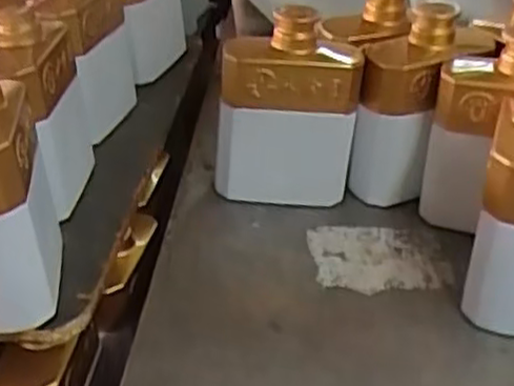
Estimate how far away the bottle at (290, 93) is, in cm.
67.6
